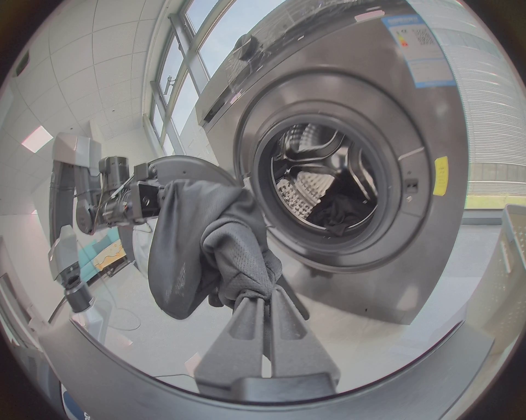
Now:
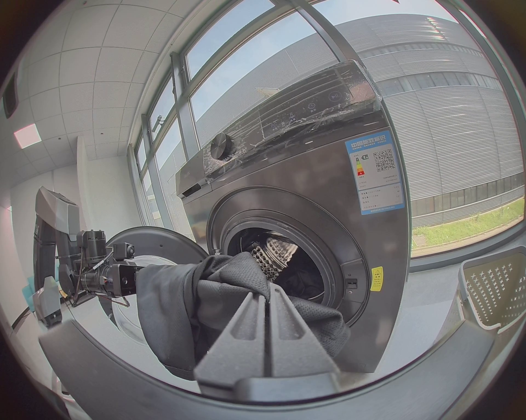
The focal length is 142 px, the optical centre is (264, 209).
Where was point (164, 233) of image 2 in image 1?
[187, 159]
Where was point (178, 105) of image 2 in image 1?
[187, 60]
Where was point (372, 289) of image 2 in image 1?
[435, 192]
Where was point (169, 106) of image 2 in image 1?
[178, 64]
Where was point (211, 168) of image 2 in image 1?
[235, 72]
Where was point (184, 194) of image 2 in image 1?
[206, 120]
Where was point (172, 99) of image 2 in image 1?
[179, 57]
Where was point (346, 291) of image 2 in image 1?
[405, 197]
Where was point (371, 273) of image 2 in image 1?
[434, 167]
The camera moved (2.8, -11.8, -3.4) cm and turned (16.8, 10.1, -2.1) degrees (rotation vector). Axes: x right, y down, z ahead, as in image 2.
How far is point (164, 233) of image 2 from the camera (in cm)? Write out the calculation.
Same point in image 1: (187, 159)
Lens distortion: too large to triangulate
Estimated depth ≈ 36.9 cm
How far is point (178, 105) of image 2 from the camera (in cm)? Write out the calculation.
Same point in image 1: (187, 60)
Lens distortion: too large to triangulate
Estimated depth ≈ 121.4 cm
